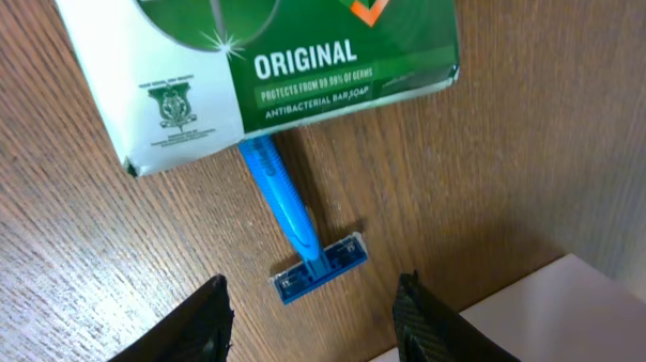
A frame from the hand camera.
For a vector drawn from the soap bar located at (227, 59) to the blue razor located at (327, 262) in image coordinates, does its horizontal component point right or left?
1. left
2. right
2. right
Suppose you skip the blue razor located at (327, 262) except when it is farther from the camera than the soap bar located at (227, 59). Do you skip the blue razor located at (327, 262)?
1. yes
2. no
2. no
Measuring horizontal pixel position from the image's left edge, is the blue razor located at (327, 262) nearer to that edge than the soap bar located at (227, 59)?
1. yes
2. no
2. no
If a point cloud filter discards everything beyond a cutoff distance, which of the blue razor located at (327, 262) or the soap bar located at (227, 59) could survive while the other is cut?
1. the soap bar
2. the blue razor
1. the soap bar
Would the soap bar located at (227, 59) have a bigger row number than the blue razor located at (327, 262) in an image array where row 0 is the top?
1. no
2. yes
1. no
